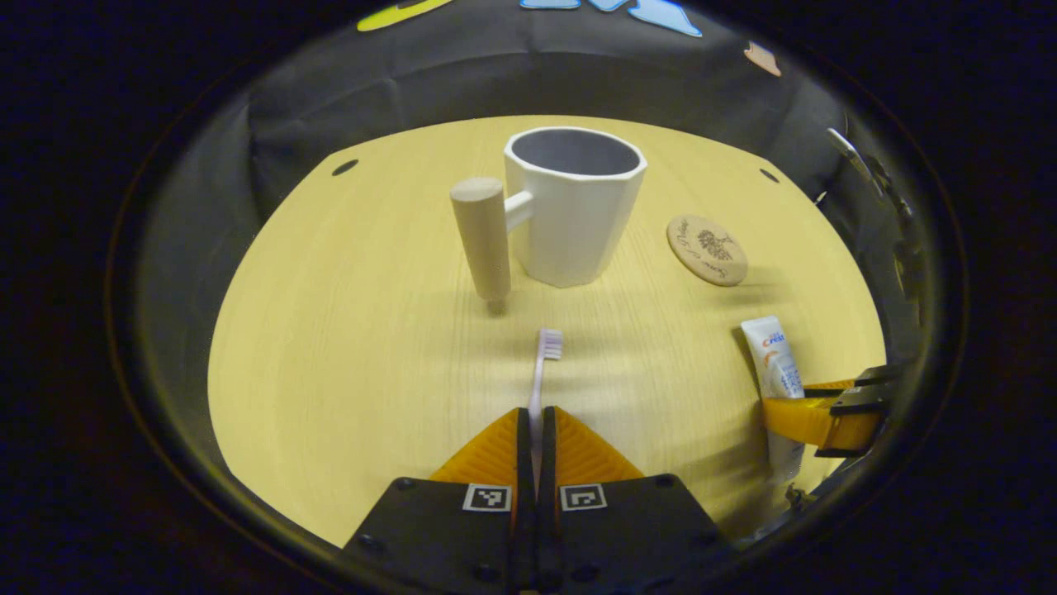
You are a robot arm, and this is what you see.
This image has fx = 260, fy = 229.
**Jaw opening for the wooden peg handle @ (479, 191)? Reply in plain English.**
The width of the wooden peg handle @ (479, 191) is 2.2 centimeters.

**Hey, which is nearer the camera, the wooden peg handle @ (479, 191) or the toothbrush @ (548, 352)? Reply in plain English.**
Out of the wooden peg handle @ (479, 191) and the toothbrush @ (548, 352), closest to the camera is the wooden peg handle.

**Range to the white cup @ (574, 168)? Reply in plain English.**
The white cup @ (574, 168) has a depth from the camera of 17.1 centimeters.

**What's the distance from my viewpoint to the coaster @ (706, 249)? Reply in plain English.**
The estimated depth of the coaster @ (706, 249) from the camera is 22.0 centimeters.

